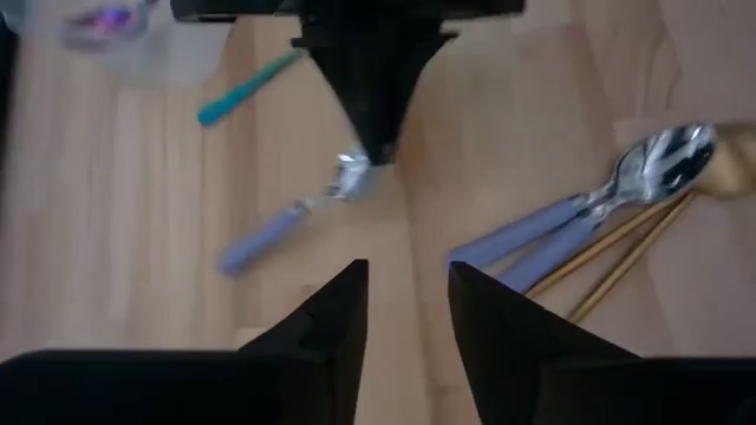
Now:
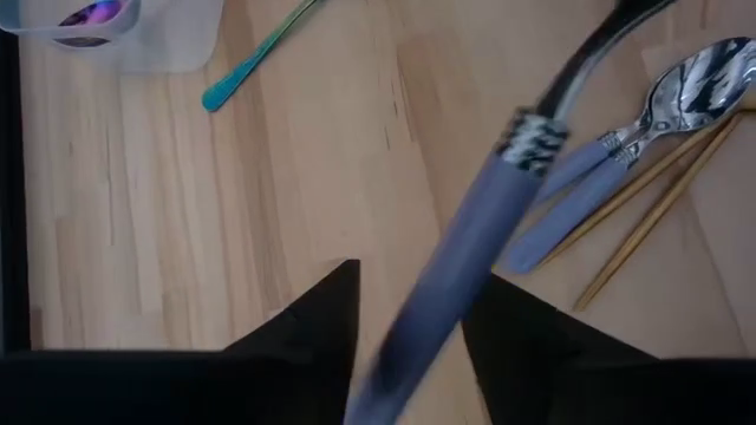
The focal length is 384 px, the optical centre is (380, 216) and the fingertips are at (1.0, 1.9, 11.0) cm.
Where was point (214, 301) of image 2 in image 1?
[182, 311]
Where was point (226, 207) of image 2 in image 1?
[207, 218]
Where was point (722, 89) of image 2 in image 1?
[679, 168]
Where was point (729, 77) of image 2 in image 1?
[685, 158]
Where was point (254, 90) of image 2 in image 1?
[250, 110]
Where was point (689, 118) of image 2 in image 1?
[649, 190]
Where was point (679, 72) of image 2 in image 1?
[643, 150]
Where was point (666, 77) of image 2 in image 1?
[631, 152]
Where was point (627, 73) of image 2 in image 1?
[599, 141]
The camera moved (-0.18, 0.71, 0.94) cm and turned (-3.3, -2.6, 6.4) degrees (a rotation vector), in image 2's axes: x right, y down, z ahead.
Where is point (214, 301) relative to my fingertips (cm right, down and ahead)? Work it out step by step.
Same point in image 1: (182, 311)
Lens distortion: small
With the camera's turn undone = (182, 311) rotated by (3.3, 2.6, -6.4) degrees = (216, 306)
Disparity in y = 306 - 301 = 5 px, too small to triangulate
Estimated depth ≈ 29.4 cm
Right of the camera = (x - centre x) * depth / focal length = (214 - 380) * 29.4 / 384 = -12.7 cm
Down from the camera = (y - centre y) * depth / focal length = (301 - 216) * 29.4 / 384 = 6.5 cm
Offset = (right, down, depth) - fingertips = (-12.7, 6.5, 29.4) - (1.0, 1.9, 11.0) = (-13.7, 4.6, 18.4) cm
If I closed now, would that point be between the fingertips? no
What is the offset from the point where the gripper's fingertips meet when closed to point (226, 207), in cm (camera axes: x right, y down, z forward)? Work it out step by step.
Same point in image 1: (207, 218)
Lens distortion: small
With the camera's turn undone = (207, 218) rotated by (3.3, 2.6, -6.4) degrees = (228, 214)
Disparity in y = 214 - 207 = 7 px, too small to triangulate
Estimated depth ≈ 30.0 cm
Right of the camera = (x - centre x) * depth / focal length = (226 - 380) * 30.0 / 384 = -12.0 cm
Down from the camera = (y - centre y) * depth / focal length = (207 - 216) * 30.0 / 384 = -0.7 cm
Offset = (right, down, depth) - fingertips = (-12.0, -0.7, 30.0) - (1.0, 1.9, 11.0) = (-13.0, -2.6, 19.0) cm
If I closed now, would that point be between the fingertips? no
